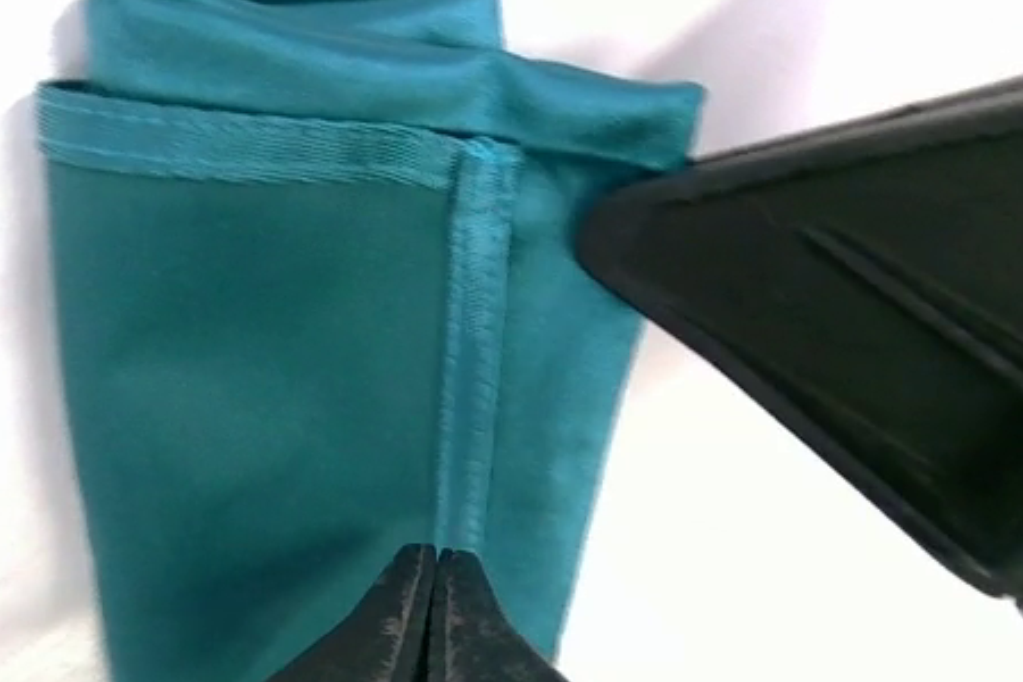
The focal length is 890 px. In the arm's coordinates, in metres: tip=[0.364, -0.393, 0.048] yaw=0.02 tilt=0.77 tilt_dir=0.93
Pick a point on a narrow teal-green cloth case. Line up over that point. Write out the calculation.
Narrow teal-green cloth case: at (342, 351)
Spot straight below the gripper: (405, 538)
Error right in the image: about -0.010 m
Error up in the image: about 0.035 m
Image right, in the arm's axes = (cos(yaw), sin(yaw)) = (cos(0.02), sin(0.02)) = (1.000, 0.020)
Image up, in the arm's axes = (-sin(yaw), cos(yaw)) = (-0.020, 1.000)
Move = error right * image right + error up * image up = -0.010 * (1.000, 0.020) + 0.035 * (-0.020, 1.000) = (-0.011, 0.035) m
Target = tip + move = (0.364, -0.393) + (-0.011, 0.035) = (0.353, -0.358) m
Length of the move = sqrt((-0.011)^2 + 0.035^2) = 0.037 m
Lined up to begin with (within 0.02 m)? 0.037 >= 0.02, so no
